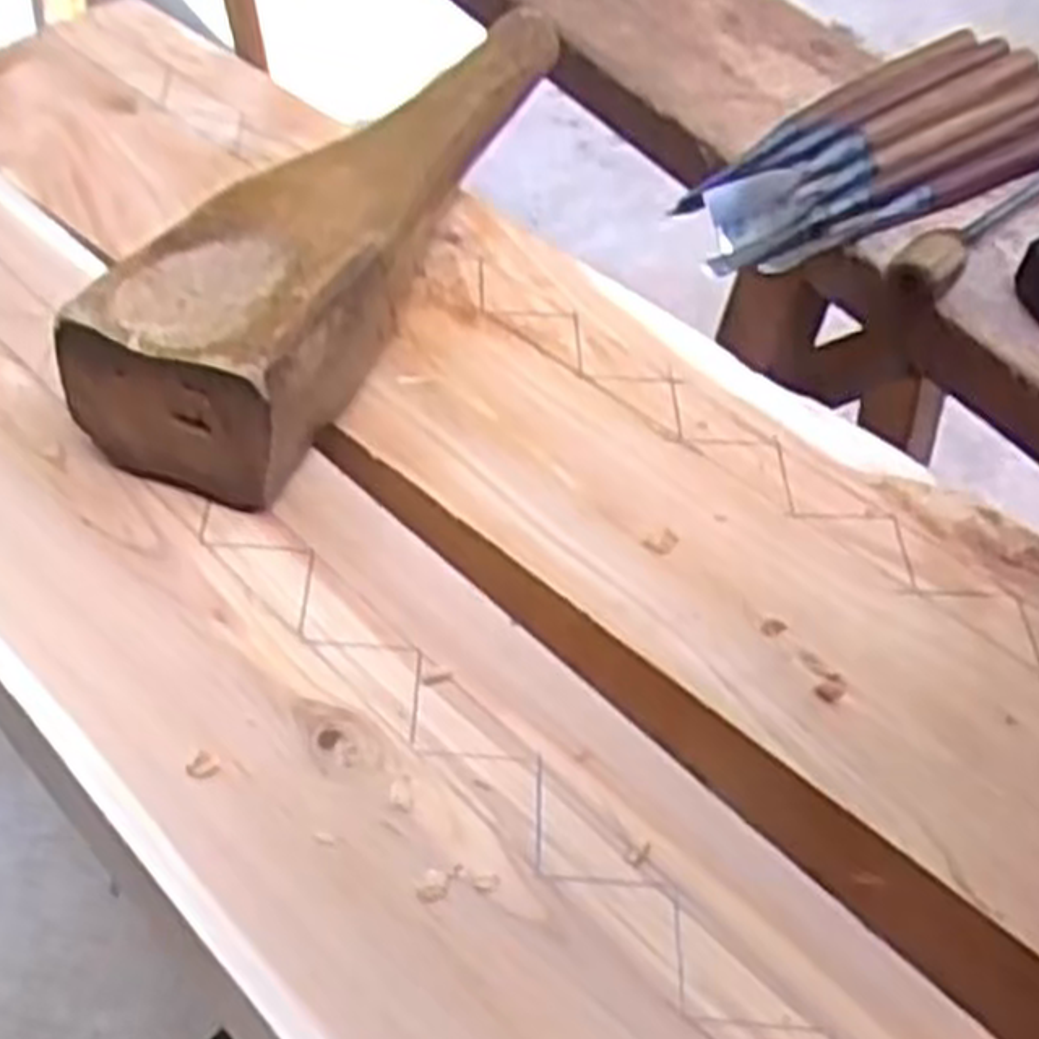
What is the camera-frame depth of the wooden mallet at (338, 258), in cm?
42.2
